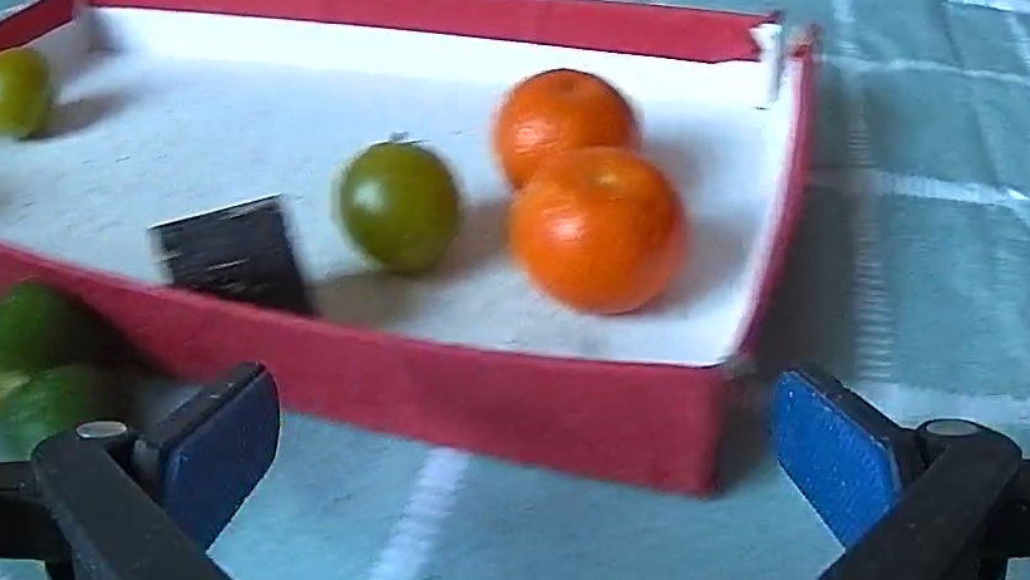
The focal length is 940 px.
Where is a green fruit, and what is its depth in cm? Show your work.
Position in the image: (394, 196)
Edge pixels: (346, 168), (453, 239)
Size in pixels = √((453 − 346)² + (239 − 168)²) = 128 px
Physical size ≈ 3.4 cm
Depth = focal length × physical size / size in pixels = 940 × 3.4 / 128 = 25.0 cm
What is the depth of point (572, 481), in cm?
18.8
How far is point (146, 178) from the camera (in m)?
0.301
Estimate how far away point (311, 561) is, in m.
0.169
